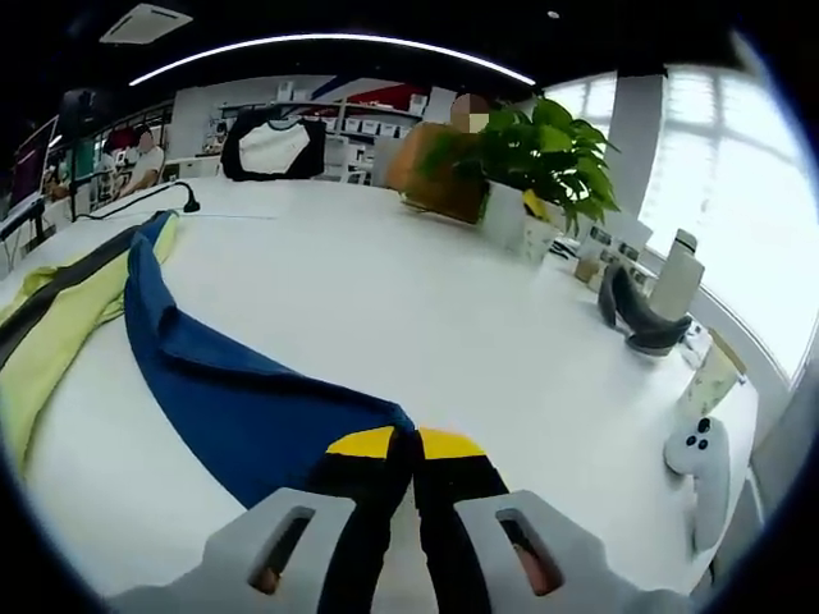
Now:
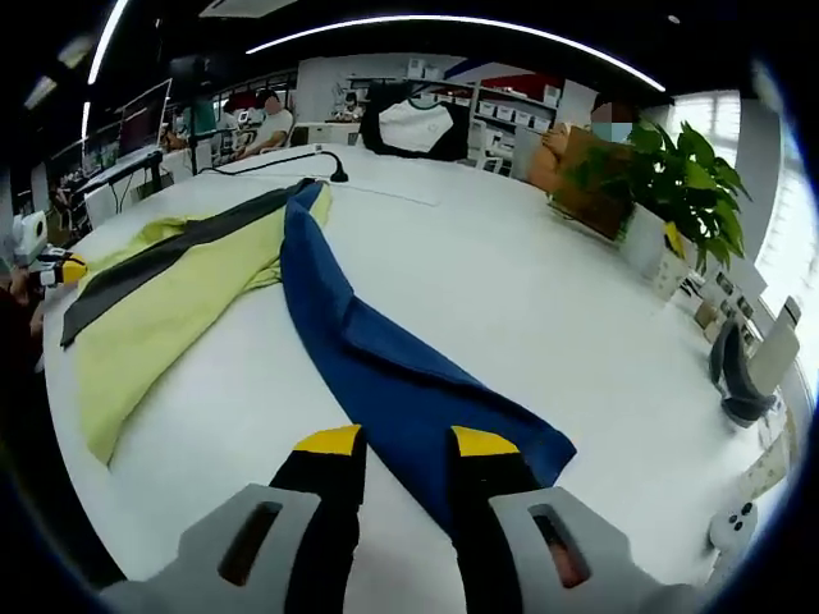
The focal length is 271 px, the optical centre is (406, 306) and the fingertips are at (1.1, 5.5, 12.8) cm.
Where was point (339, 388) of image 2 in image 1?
[165, 400]
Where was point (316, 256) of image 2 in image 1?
[143, 280]
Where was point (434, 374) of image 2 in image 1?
[243, 370]
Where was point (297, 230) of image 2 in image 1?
[135, 259]
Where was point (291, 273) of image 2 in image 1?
[129, 301]
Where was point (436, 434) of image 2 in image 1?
[252, 435]
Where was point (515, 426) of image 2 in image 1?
[360, 415]
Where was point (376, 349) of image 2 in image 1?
[188, 355]
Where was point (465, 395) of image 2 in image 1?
[287, 391]
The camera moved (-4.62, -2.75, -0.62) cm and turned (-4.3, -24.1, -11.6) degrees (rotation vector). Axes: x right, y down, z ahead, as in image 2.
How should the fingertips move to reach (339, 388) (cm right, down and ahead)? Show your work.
Same point in image 1: (165, 400)
Lens distortion: too large to triangulate
Estimated depth ≈ 15.1 cm
Right of the camera ≈ -3.9 cm
Down from the camera ≈ 4.8 cm
From the fingertips = (right, down, depth) - fingertips = (-3.9, 4.8, 15.1) - (1.1, 5.5, 12.8) = (-5.0, -0.7, 2.3) cm
Between the fingers? no
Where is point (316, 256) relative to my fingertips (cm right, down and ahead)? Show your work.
Same point in image 1: (143, 280)
Lens distortion: too large to triangulate
Estimated depth ≈ 20.4 cm
Right of the camera ≈ -7.1 cm
Down from the camera ≈ -4.0 cm
From the fingertips = (right, down, depth) - fingertips = (-7.1, -4.0, 20.4) - (1.1, 5.5, 12.8) = (-8.2, -9.5, 7.6) cm
Between the fingers? no
